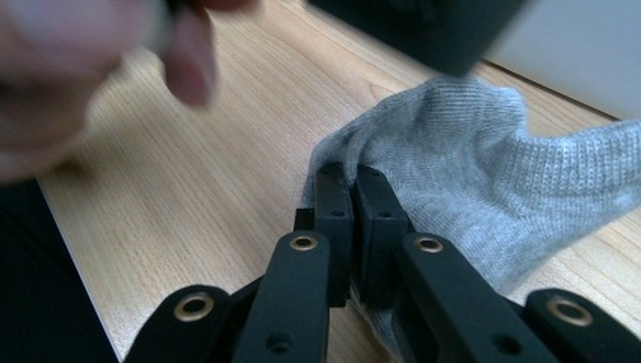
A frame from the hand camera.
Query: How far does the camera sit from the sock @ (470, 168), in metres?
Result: 0.099
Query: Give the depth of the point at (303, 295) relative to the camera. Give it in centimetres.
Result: 5.4
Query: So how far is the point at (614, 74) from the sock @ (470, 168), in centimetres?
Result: 8.6
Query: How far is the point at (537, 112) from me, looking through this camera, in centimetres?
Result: 14.7
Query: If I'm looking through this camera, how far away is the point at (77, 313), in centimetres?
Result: 10.6
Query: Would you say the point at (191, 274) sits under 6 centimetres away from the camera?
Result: no
